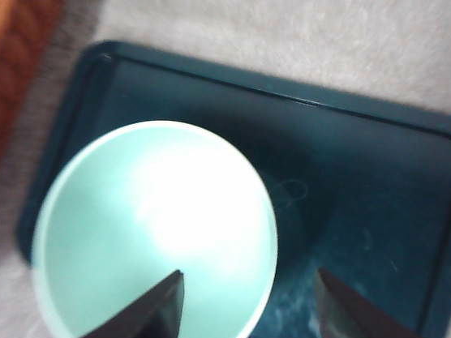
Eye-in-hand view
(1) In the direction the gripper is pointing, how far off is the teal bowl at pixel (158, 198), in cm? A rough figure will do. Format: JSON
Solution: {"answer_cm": 11}
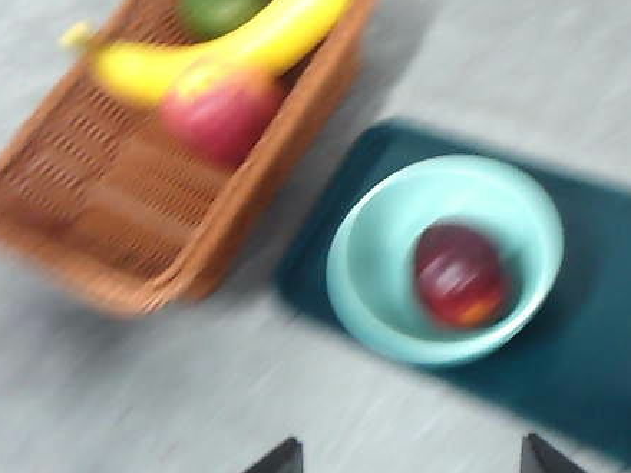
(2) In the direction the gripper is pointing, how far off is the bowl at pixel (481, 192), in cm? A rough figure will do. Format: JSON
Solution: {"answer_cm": 27}
